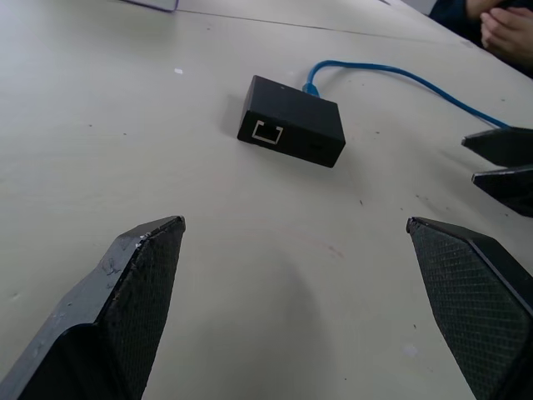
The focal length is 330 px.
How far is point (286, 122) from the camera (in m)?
0.174
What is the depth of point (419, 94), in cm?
32.1
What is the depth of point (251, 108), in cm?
17.1
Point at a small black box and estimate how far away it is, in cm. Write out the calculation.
Location: (293, 122)
Opposite edges: (244, 106), (345, 140)
Apparent size = √((345 − 244)² + (140 − 106)²) = 107 px
Real size ≈ 5.8 cm
Depth = focal length × real size ÷ apparent size = 330 × 5.8 ÷ 107 = 17.9 cm
